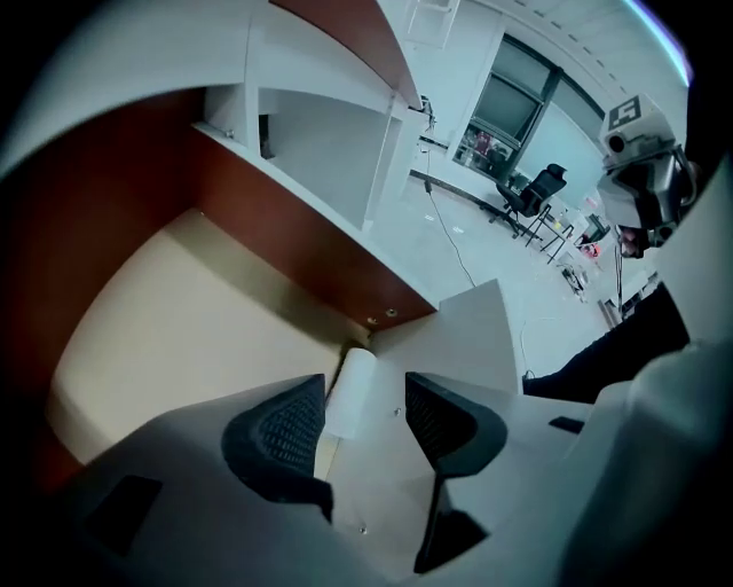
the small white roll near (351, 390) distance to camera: 16.0 centimetres
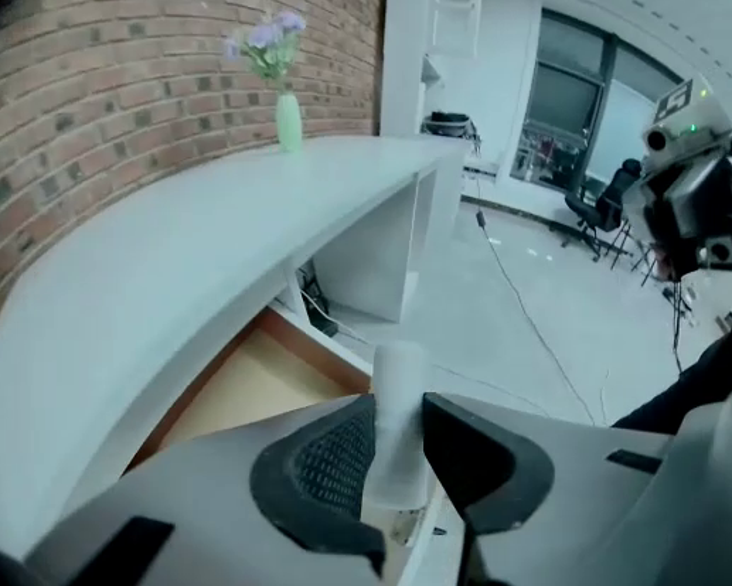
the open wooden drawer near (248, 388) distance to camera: 29.7 centimetres
